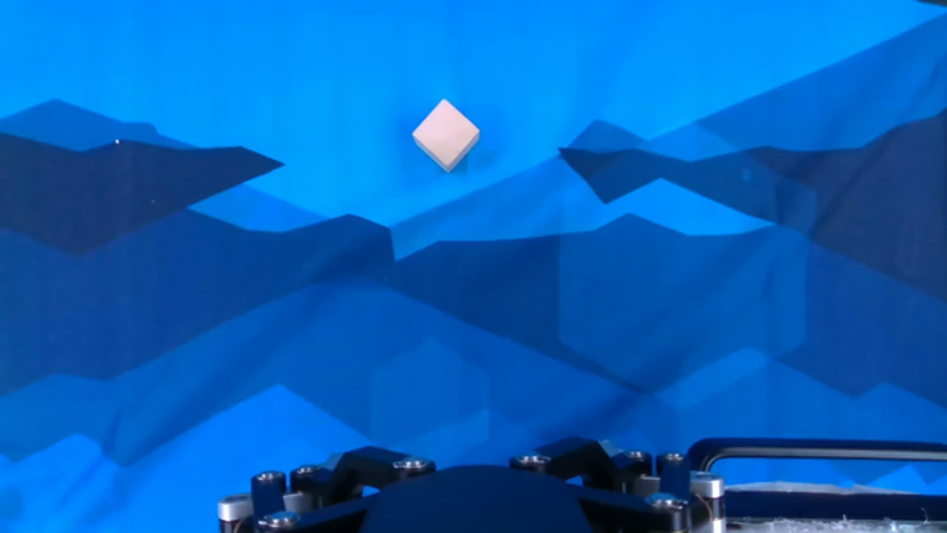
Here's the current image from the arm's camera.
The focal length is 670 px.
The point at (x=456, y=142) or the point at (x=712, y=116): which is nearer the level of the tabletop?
The point at (x=712, y=116)
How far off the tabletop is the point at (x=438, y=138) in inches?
~1.0 inches
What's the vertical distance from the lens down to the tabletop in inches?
~17.5 inches
